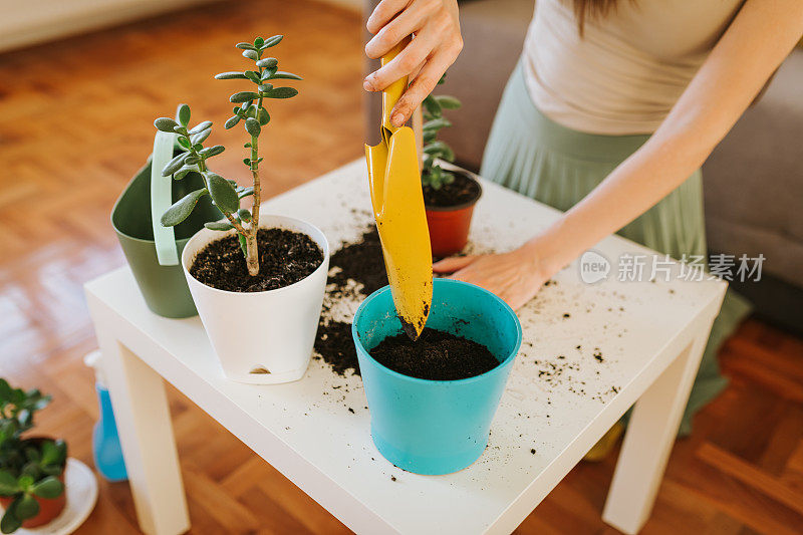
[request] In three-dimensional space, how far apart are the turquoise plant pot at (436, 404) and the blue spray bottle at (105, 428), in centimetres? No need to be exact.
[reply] 79 centimetres.
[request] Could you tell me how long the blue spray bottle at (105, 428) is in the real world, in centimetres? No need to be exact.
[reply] 19 centimetres.
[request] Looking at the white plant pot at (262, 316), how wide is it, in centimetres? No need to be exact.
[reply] 16 centimetres.
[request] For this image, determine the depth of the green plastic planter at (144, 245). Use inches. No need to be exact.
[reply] 42 inches.
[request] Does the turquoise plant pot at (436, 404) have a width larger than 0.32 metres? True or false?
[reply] False.
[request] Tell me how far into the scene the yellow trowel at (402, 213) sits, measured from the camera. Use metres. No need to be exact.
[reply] 0.95 metres.
